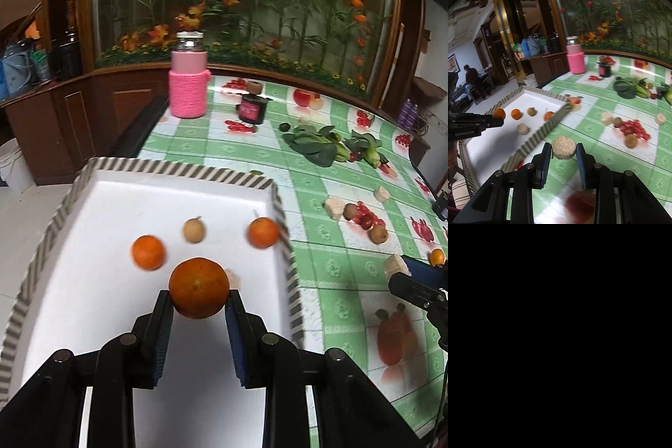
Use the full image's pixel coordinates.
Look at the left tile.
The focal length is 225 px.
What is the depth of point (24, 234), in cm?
112.1
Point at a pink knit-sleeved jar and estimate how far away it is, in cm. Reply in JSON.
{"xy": [189, 86], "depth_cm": 35.8}
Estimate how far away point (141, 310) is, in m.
0.180
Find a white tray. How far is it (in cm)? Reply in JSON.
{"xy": [122, 204], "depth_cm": 24.7}
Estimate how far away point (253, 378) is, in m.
0.067
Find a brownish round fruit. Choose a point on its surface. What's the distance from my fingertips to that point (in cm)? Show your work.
Where the fingertips would meet: pixel (197, 297), depth ≈ 13.1 cm
Brownish round fruit: pixel (194, 230), depth ≈ 21.4 cm
Ahead = object depth - fingertip depth = 21.4 - 13.1 = 8.3 cm
Right of the fingertips ≈ -0.4 cm
Down from the fingertips ≈ -4.3 cm
Distance = √(ahead² + right² + down²) = √(8.3² + (-0.4)² + (-4.3)²) = 9.4 cm
